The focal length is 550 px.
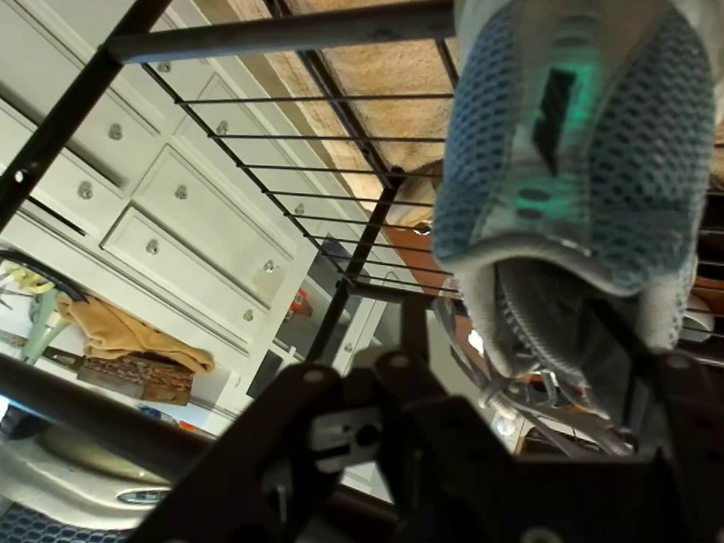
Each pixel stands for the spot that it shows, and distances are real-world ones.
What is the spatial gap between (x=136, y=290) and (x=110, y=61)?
1362 millimetres

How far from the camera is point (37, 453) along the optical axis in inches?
10.56

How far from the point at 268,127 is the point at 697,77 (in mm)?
2009

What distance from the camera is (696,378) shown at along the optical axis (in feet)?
0.371

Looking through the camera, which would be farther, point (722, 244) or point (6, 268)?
point (6, 268)

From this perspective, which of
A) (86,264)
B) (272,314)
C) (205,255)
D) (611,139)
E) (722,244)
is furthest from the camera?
(272,314)

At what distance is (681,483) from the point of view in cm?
7.7

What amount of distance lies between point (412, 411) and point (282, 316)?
2035 mm

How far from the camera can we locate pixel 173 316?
1.745 metres

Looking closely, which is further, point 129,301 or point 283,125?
point 283,125

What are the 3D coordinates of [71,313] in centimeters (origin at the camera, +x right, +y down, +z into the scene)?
(-82.1, 11.9, 163.5)

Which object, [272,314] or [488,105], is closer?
[488,105]

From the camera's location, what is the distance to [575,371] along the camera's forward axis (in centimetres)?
16.1

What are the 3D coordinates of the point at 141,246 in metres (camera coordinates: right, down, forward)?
(-0.624, -0.070, 1.624)

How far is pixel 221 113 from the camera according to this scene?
181.4 centimetres

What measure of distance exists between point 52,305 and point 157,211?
0.399m

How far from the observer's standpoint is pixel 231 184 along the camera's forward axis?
1860mm

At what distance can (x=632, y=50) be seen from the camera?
0.399ft

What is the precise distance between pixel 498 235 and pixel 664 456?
0.189 feet

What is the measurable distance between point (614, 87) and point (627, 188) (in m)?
0.023

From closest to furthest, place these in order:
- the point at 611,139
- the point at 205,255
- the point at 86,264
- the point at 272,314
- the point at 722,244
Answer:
the point at 611,139 < the point at 722,244 < the point at 86,264 < the point at 205,255 < the point at 272,314

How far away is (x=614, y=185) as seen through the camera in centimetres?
12.0

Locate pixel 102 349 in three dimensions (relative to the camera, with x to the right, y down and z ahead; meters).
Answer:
(-0.764, 0.231, 1.695)
